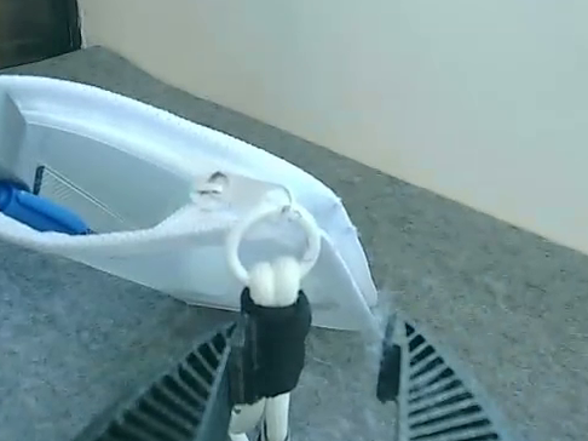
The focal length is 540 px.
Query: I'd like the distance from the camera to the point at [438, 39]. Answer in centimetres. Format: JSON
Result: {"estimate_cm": 43.0}
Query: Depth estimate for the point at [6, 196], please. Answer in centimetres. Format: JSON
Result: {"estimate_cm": 16.4}
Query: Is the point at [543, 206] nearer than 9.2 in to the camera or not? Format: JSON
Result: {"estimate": false}
